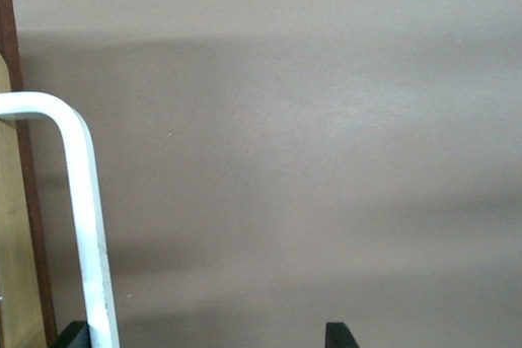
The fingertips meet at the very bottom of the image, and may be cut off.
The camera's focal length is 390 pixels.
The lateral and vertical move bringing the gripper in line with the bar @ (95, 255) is 39 millimetres left and 44 millimetres up.
